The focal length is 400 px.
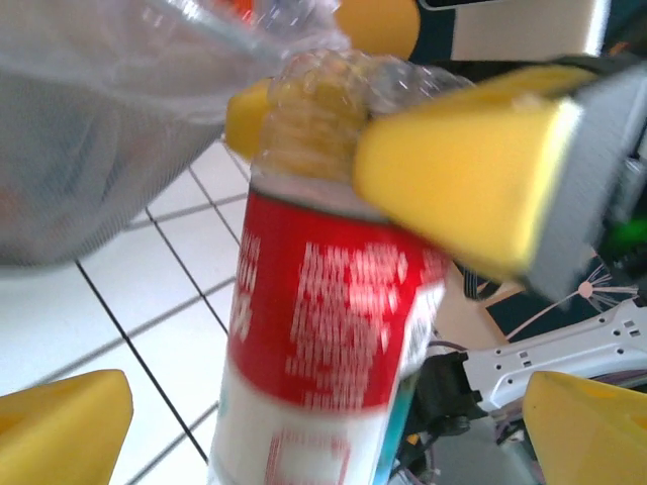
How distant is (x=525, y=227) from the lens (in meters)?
0.076

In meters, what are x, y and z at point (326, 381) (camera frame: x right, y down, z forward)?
(0.001, 0.035, 0.104)

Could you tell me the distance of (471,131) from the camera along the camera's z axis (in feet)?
0.239

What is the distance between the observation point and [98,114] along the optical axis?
0.652 ft

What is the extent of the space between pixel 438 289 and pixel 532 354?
401mm

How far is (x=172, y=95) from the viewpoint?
185 millimetres

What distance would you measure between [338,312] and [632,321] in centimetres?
43.6

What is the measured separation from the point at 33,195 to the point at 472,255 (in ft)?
0.861

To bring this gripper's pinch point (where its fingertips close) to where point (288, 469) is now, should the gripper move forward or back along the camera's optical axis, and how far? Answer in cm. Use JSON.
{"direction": "forward", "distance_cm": 1.8}

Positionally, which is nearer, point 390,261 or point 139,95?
point 390,261

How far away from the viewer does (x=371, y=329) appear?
10.0cm

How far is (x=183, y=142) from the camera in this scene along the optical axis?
9.89 inches

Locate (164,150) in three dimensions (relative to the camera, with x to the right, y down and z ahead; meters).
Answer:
(-0.098, -0.059, 0.248)

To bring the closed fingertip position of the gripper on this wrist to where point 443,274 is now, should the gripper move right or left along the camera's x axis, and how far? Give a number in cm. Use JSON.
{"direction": "right", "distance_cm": 3.2}

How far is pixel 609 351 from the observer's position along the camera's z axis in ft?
1.315

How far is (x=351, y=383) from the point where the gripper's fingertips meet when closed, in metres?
0.012

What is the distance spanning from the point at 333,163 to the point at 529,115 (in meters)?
0.041

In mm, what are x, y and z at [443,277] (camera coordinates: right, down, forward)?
(33, 9, 109)

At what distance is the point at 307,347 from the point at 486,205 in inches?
2.17

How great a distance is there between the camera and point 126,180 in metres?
0.261

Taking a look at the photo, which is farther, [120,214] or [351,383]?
[120,214]

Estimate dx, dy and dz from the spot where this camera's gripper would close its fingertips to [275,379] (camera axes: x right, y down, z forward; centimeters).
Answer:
(-1.4, 0.2, 1.3)

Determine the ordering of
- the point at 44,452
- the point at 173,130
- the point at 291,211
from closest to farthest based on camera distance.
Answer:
the point at 44,452 → the point at 291,211 → the point at 173,130

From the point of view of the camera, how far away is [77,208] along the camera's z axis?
0.874 ft

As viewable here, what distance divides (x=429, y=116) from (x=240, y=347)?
78 mm

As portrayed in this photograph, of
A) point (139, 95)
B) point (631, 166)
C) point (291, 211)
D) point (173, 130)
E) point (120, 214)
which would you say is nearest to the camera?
point (291, 211)
